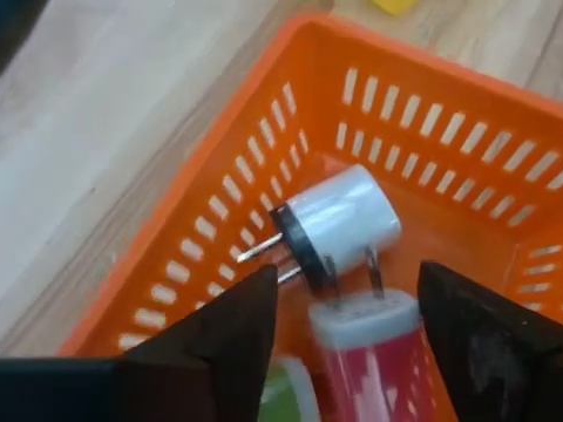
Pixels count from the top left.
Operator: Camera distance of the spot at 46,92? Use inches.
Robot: 7.4 inches
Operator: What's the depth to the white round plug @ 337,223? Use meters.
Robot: 0.113 meters
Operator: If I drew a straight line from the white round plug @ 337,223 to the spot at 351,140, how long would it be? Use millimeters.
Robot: 43 millimeters
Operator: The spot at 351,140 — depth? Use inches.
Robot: 5.6 inches
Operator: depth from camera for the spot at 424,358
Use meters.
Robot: 0.094 meters
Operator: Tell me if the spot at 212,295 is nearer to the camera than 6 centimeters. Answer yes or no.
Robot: no
